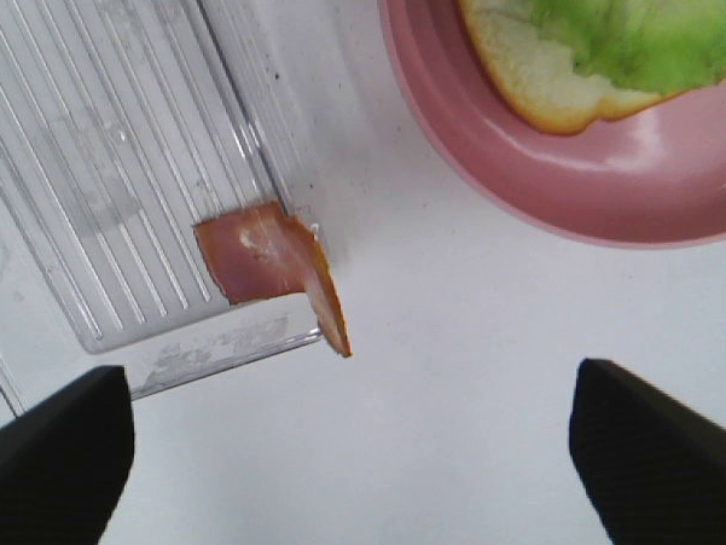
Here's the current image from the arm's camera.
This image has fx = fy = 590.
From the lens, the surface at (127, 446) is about 117 mm away.
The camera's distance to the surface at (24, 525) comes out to 84 mm.
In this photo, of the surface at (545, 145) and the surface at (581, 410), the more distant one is the surface at (545, 145).
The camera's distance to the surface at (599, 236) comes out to 237 mm.
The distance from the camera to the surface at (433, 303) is 277 mm.
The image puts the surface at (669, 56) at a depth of 220 mm.
